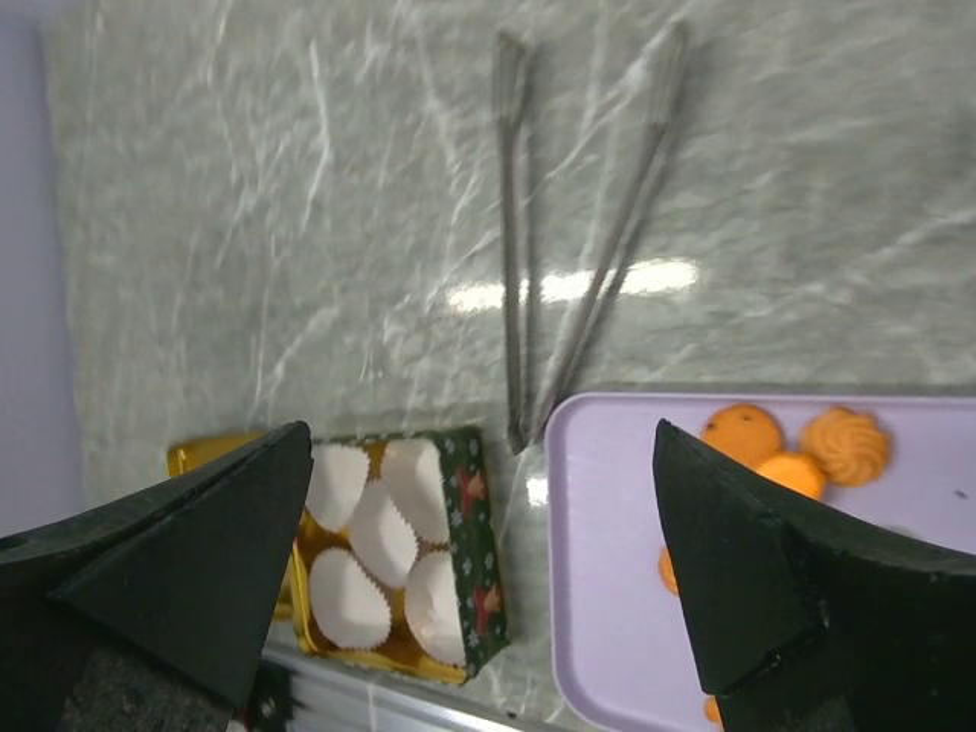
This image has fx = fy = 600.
If the orange cookie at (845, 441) were pushed farther away from the gripper in the camera view, which side of the gripper would it end up on, right or left?
right
Nudging the orange cookie sideways with fingers on its right side in the camera's view: toward the gripper or away from the gripper?
toward the gripper
